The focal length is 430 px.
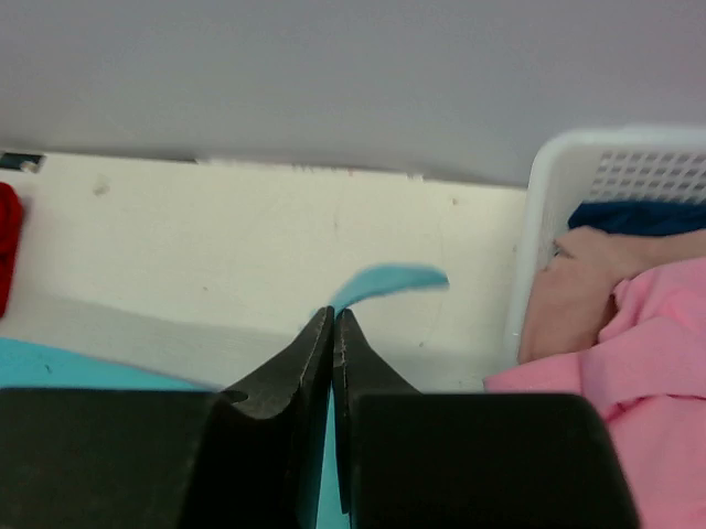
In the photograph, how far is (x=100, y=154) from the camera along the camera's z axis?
66.6 cm

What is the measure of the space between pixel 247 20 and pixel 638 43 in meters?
0.285

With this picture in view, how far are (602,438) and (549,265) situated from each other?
1.143 ft

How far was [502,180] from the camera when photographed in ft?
1.513

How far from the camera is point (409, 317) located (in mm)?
456

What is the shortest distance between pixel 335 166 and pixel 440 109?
174 millimetres

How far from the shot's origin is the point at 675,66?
0.946ft

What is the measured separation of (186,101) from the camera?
47.6 cm

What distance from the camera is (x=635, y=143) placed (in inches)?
13.67

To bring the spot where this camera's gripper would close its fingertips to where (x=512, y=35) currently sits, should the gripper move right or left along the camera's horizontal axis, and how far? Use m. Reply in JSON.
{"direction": "right", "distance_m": 0.117}

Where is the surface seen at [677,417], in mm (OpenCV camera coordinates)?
(212, 96, 279)

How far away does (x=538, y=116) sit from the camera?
362mm

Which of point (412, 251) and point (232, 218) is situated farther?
point (232, 218)

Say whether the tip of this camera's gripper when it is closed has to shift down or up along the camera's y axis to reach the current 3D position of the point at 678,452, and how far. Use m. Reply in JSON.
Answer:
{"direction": "down", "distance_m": 0.103}

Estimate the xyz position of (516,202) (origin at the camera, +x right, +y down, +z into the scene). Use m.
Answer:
(0.178, -0.075, 0.470)

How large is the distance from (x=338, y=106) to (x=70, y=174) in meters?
0.533

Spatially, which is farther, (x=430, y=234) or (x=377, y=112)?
(x=430, y=234)

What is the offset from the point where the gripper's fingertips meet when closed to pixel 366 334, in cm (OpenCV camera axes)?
(2.1, 5.1, 31.3)

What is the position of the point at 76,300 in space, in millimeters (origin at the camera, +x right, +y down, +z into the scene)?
(-385, 41, 595)

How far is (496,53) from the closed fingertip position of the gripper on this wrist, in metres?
0.267

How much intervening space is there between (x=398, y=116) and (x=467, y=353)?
0.239 metres

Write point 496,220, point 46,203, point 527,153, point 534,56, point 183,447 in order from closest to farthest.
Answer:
point 183,447 → point 534,56 → point 527,153 → point 496,220 → point 46,203

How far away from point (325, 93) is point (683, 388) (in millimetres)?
364

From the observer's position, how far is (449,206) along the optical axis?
1.609 feet

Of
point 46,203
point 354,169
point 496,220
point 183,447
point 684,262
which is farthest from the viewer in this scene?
point 46,203

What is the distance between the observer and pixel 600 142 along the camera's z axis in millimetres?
356

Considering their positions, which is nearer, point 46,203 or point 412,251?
point 412,251
